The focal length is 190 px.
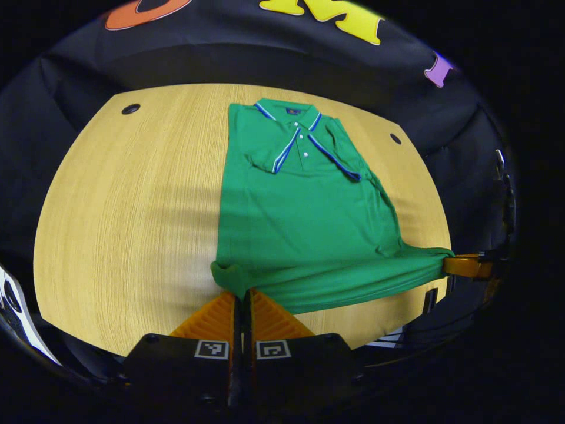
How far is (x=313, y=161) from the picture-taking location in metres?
0.360

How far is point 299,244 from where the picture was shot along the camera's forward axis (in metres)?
0.277

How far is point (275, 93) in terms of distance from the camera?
45.2cm

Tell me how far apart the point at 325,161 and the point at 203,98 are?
1.196 feet

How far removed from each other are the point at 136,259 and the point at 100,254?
69 millimetres

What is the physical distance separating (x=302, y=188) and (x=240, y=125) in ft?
0.677

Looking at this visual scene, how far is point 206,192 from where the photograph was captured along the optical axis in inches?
10.78

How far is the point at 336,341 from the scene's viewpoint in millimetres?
68

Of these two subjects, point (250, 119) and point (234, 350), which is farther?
point (250, 119)

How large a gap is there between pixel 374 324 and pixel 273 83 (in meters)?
0.708

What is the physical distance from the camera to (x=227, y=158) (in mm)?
309

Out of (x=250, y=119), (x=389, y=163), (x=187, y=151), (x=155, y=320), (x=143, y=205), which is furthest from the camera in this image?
(x=389, y=163)

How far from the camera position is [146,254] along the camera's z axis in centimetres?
20.5

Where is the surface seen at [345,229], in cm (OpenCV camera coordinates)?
(10.9, 3.4, 30.9)

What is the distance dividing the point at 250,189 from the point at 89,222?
28.7 cm

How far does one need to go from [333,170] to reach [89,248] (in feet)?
1.538

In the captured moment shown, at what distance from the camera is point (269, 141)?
1.166 ft

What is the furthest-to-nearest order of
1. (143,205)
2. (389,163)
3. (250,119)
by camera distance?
(389,163), (250,119), (143,205)

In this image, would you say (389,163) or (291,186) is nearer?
(291,186)

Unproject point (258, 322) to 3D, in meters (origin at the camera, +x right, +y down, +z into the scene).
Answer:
(-0.011, 0.076, 0.096)

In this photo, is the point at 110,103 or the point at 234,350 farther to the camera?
the point at 110,103

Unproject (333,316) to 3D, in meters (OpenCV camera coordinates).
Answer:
(0.088, 0.178, 0.241)

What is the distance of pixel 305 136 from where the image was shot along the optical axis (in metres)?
0.388
